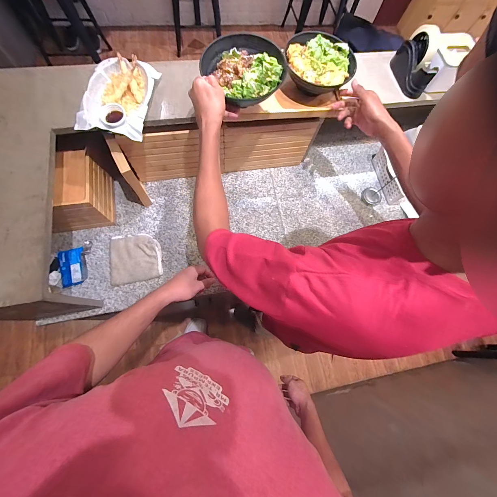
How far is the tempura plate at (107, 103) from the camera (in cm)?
57.0
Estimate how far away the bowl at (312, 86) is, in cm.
62.8
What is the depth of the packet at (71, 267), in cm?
70.8
